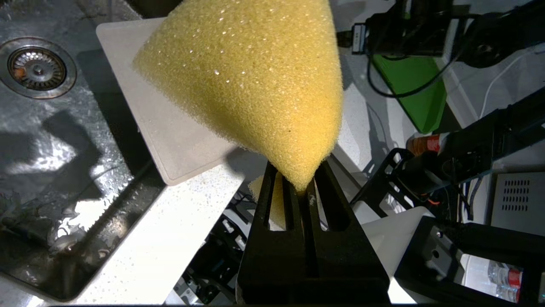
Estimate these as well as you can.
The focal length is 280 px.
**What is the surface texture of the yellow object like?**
Porous, with tiny holes

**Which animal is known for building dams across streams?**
The beaver is known for building dams.

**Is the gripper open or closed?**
It is closed on the thing it's holding.

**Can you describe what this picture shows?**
A black gripper holds a yellow sponge above a speckled white counter next to a metal sink, with robot arms and cables on the right.

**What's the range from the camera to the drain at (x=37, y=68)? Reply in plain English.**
The camera is separated from the drain at (x=37, y=68) by 20.3 inches.

